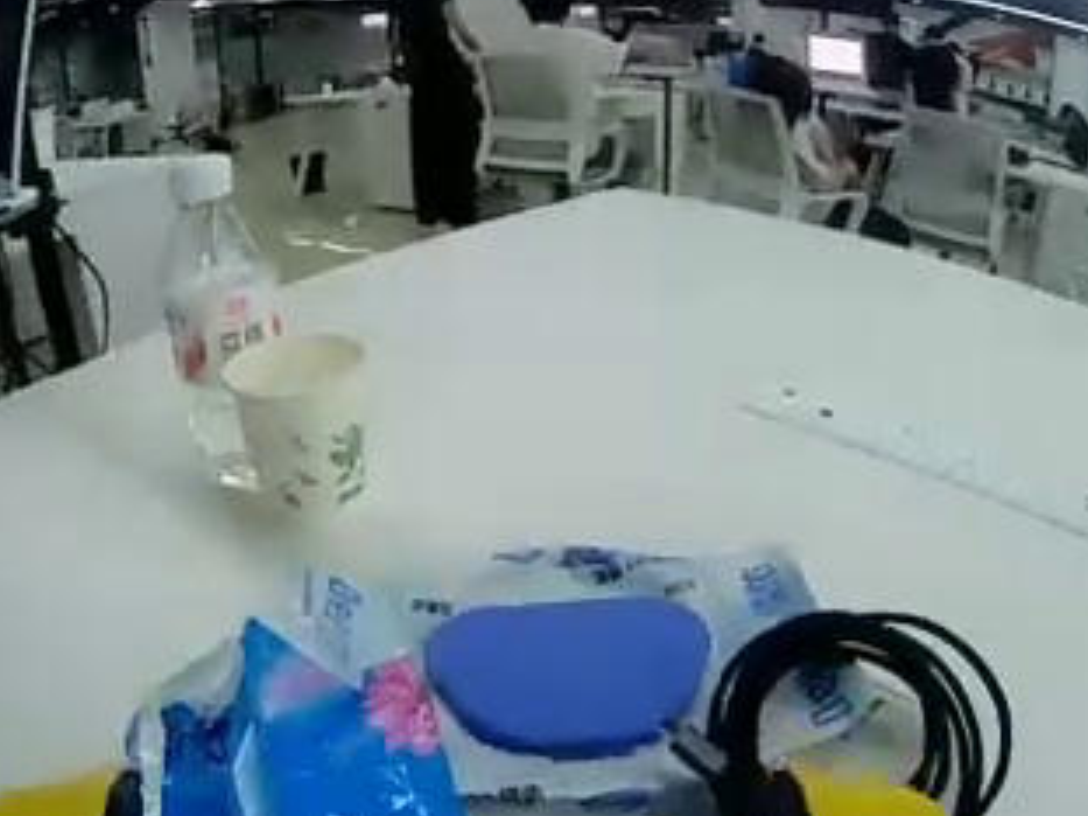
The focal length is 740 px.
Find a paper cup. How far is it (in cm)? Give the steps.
Location: (320, 474)
Edge pixels: (244, 426), (363, 422)
Span in the image = √((363 - 244)² + (426 - 422)²) = 119 px
Actual span ≈ 5.4 cm
Distance from the camera = focal length · actual span / span in the image = 740 · 5.4 / 119 = 33.6 cm
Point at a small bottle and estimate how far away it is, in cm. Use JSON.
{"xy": [218, 285], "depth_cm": 33.8}
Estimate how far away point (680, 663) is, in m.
0.254
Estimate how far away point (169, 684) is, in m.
0.230
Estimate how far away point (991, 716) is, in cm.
22.3
